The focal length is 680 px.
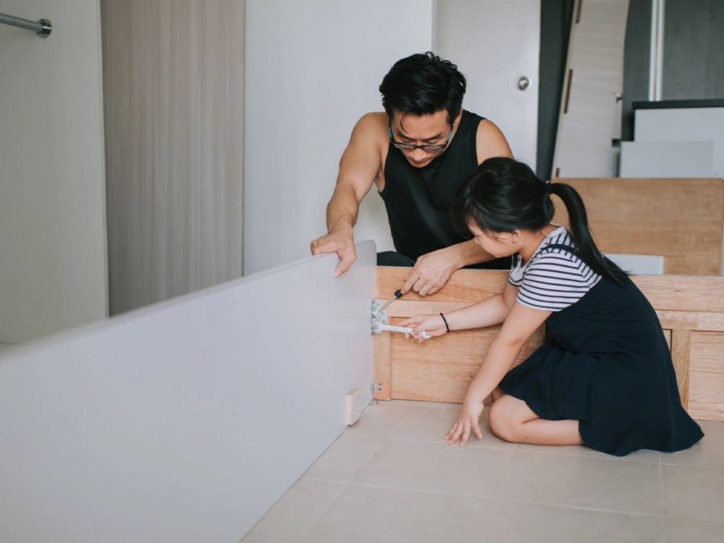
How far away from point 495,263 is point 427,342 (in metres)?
0.43

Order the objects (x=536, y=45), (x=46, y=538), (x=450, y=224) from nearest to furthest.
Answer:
(x=46, y=538) → (x=450, y=224) → (x=536, y=45)

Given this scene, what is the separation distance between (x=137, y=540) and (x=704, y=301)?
136 centimetres

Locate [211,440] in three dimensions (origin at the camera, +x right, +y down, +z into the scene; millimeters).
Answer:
(-208, 235, 938)

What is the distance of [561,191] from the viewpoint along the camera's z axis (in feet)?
4.83

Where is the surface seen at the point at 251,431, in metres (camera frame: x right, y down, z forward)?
(-0.17, 0.25, 1.06)

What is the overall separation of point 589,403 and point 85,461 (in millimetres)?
1108

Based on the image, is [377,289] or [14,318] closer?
[377,289]

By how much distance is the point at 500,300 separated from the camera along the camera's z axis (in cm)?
164

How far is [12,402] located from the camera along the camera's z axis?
59cm

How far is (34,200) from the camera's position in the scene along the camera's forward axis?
98.2 inches

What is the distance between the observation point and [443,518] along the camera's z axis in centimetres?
113

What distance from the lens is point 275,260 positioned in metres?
2.67

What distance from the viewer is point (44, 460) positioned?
0.63 m

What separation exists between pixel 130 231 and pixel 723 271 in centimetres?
239

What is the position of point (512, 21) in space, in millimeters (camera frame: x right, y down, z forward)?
(694, -1150, 3107)

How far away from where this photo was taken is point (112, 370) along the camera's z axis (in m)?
0.72

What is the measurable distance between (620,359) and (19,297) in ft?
7.04

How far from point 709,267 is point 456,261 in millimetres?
1335

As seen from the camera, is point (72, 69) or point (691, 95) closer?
point (72, 69)

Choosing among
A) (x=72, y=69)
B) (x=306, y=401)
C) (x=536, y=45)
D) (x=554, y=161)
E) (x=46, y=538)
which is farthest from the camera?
(x=554, y=161)

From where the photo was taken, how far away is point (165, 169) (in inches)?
101

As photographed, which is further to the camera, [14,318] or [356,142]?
[14,318]
